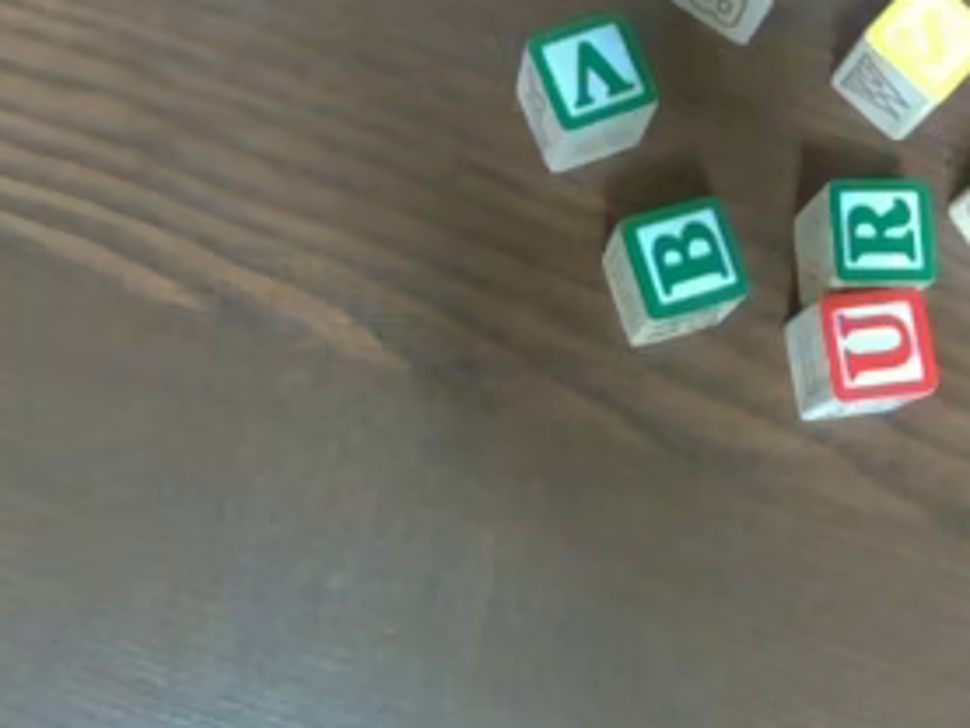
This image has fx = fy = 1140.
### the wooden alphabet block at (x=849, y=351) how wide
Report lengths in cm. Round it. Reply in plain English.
The wooden alphabet block at (x=849, y=351) is roughly 4 centimetres across.

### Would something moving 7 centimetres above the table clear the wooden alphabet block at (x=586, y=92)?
yes

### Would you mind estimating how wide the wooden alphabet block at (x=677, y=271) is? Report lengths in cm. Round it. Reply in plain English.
The true width of the wooden alphabet block at (x=677, y=271) is 4 centimetres.

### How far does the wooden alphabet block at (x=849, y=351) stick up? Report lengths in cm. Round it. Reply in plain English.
The wooden alphabet block at (x=849, y=351) stands 3 centimetres high.

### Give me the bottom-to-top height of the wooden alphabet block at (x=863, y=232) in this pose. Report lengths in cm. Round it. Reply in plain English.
The wooden alphabet block at (x=863, y=232) rises 3 centimetres from the table.

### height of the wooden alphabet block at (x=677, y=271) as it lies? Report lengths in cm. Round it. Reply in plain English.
The wooden alphabet block at (x=677, y=271) stands 3 centimetres high.

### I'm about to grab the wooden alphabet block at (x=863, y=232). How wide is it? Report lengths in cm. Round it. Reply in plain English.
The span of the wooden alphabet block at (x=863, y=232) from edge to edge is 4 centimetres.

